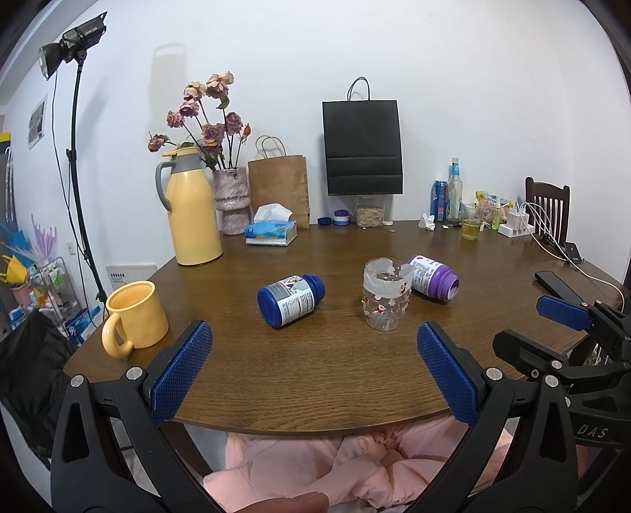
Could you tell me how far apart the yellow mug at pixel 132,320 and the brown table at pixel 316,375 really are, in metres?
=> 0.270 m
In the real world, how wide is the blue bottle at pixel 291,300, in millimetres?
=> 63 mm
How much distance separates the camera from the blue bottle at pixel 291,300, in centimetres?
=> 33.5 cm
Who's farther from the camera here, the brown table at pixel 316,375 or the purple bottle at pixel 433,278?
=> The purple bottle
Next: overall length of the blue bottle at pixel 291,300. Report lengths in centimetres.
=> 10.7 cm
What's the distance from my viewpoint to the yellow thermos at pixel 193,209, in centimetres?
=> 55.2 cm
